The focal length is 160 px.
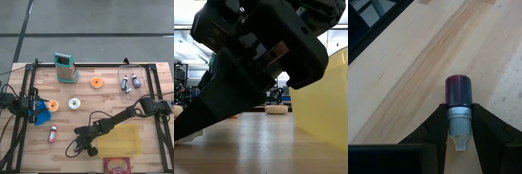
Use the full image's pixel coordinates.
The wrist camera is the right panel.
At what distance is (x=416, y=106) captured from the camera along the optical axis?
12.6 centimetres

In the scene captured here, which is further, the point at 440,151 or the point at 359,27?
the point at 359,27

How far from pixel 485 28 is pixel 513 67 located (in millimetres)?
50

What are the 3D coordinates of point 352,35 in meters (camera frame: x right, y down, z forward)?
(-0.238, -0.148, 0.470)

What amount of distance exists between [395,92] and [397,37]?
0.220 ft

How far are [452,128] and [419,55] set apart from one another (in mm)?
83

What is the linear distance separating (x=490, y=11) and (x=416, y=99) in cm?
11.8

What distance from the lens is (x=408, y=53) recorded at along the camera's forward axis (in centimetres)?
15.6

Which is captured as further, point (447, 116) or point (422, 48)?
point (422, 48)

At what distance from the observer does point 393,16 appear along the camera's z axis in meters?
0.192

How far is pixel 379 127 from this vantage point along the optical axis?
0.412 feet

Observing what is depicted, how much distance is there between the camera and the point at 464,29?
6.07 inches

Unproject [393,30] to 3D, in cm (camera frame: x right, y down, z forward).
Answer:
(-4.6, -6.3, 17.9)

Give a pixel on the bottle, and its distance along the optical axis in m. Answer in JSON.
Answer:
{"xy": [458, 104], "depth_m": 0.100}

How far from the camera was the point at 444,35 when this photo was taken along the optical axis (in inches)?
6.19

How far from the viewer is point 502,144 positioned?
0.194 ft

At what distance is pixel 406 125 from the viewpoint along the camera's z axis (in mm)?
121

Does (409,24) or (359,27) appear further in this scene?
(359,27)
